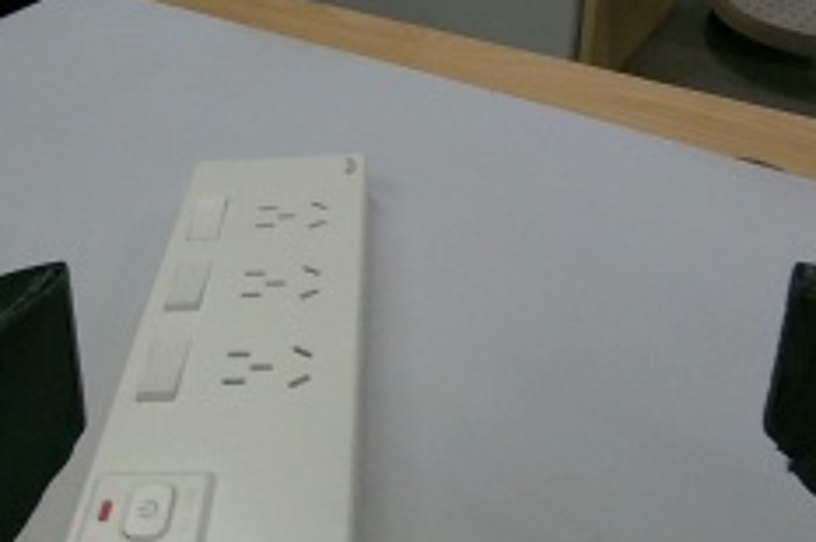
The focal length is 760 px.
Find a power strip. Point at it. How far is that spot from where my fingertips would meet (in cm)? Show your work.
Where the fingertips would meet: pixel (412, 285), depth ~ 11.2 cm
Power strip: pixel (211, 529), depth ~ 22.3 cm
Forward = object depth - fingertip depth = 22.3 - 11.2 = 11.1 cm
Right of the fingertips ~ -5.0 cm
Down from the fingertips ~ 7.8 cm
Straight-line distance = sqrt(forward**2 + right**2 + down**2) = sqrt(11.1**2 + (-5.0)**2 + 7.8**2) = 14.5 cm
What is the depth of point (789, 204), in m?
0.355
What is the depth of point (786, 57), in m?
1.743
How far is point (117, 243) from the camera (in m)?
0.374
